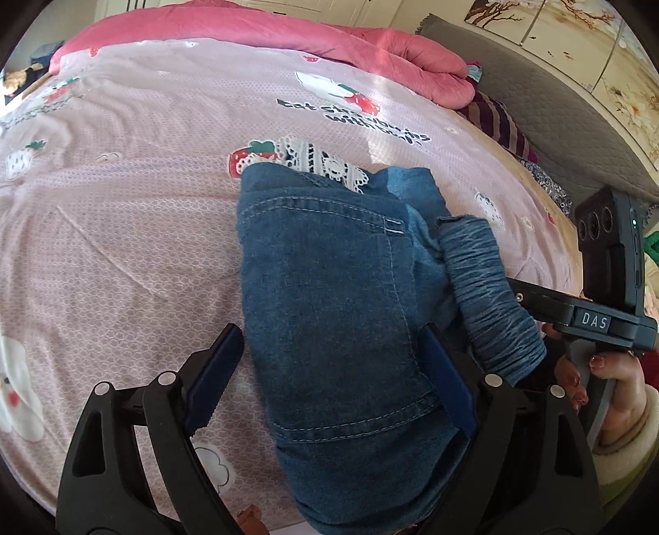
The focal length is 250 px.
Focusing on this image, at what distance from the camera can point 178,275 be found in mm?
121

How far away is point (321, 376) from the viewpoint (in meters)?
0.088

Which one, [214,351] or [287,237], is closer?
[214,351]

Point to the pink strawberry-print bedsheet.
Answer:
(123,205)

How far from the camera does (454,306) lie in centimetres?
12.5

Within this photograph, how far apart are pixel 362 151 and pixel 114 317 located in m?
0.272

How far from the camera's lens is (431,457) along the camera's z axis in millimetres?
82

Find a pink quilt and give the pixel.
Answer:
[288, 37]

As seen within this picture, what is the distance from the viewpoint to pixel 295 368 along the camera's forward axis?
88 mm

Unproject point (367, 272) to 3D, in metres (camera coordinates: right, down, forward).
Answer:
(0.017, 0.004, 0.110)

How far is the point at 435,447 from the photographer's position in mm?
84

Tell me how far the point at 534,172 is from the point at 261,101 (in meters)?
1.155

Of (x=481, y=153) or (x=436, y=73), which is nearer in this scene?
(x=481, y=153)

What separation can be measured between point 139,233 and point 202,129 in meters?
0.138

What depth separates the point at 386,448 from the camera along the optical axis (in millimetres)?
81

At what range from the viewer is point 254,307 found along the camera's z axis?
9.9 cm

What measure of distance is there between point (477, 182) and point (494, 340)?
0.330 meters

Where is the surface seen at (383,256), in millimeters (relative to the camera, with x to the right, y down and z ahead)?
(25, -3, 115)

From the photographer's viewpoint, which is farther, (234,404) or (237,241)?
(237,241)
